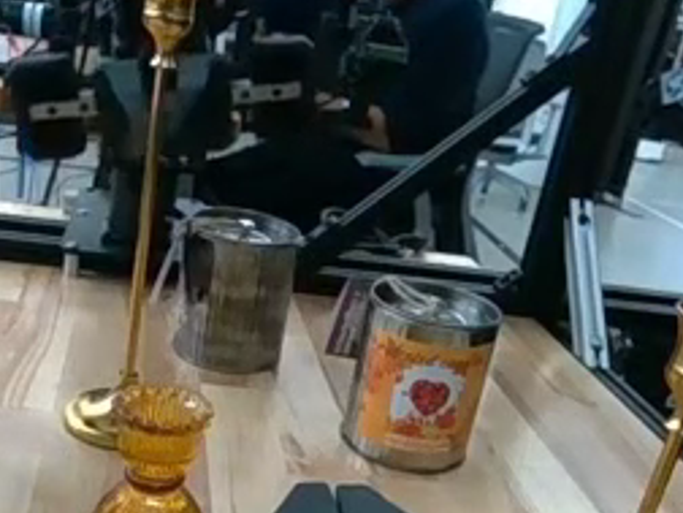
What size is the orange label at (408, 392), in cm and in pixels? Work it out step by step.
True span ≈ 6.6 cm
Endpoints: (363, 387), (479, 401)
Span in pixels = √((479 - 363)² + (401 - 387)²) = 117 px
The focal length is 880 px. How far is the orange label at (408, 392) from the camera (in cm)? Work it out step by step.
Distance = focal length × true span / span in pixels = 880 × 6.6 / 117 = 49.6 cm
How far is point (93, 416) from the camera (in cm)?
51.0
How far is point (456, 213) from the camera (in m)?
0.912
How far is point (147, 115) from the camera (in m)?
0.494
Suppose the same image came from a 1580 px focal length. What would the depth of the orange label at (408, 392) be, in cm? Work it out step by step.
Distance = focal length × true span / span in pixels = 1580 × 6.6 / 117 = 89.1 cm
